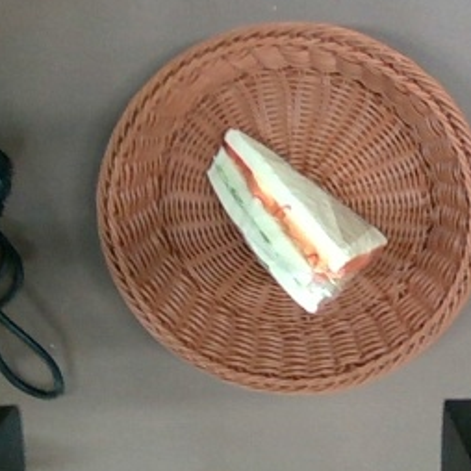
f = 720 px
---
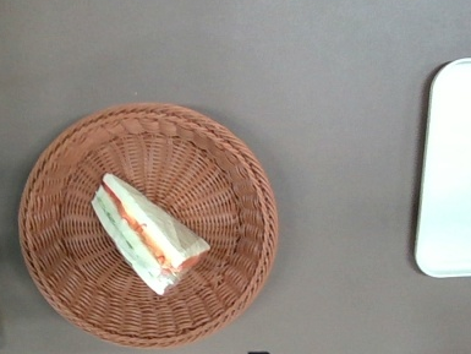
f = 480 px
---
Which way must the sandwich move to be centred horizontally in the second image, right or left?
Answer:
Right
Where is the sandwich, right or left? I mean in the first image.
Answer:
Right
